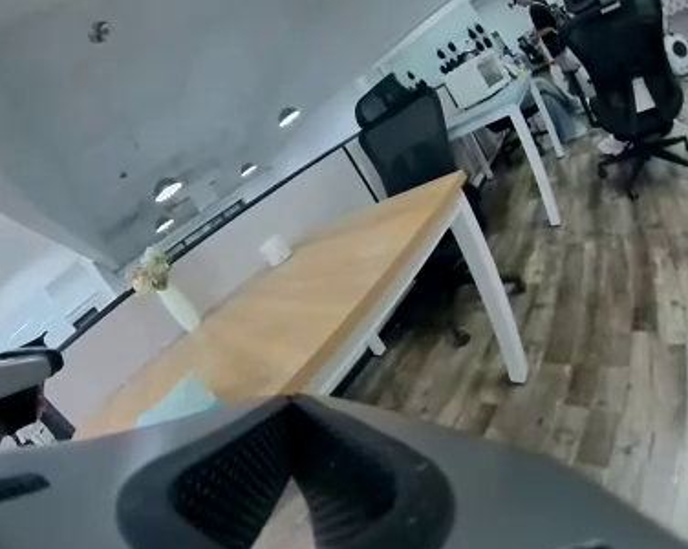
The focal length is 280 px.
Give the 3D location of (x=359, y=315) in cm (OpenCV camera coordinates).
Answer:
(2.3, 5.9, 39.7)

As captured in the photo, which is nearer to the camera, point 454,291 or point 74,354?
point 74,354

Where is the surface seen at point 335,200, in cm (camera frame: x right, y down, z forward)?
(-3.7, -38.1, 138.9)

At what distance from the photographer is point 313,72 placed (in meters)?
4.872

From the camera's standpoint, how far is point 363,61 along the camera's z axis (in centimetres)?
476.1

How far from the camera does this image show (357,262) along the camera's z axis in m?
0.532

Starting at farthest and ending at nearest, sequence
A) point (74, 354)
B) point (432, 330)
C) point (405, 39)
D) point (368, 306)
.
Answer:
point (405, 39) > point (432, 330) > point (74, 354) > point (368, 306)

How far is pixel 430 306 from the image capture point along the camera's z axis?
1.544 meters

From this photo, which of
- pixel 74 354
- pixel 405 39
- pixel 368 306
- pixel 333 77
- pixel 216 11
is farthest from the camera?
pixel 333 77

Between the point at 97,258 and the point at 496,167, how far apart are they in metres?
6.215

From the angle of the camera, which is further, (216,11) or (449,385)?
(216,11)

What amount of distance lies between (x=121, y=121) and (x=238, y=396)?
4484mm

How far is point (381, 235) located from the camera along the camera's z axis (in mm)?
587

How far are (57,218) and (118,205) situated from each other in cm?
278.4

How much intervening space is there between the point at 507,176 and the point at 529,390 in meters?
2.177

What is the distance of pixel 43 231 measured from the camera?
66.30 inches

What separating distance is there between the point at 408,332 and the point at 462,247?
854mm

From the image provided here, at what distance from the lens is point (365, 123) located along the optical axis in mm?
1359

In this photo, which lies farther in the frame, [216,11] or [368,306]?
[216,11]

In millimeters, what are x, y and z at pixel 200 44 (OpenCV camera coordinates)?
(-1798, -3091, 2646)

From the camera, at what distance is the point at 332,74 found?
16.550 feet

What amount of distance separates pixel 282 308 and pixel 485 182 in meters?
2.683

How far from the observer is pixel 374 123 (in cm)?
132.7
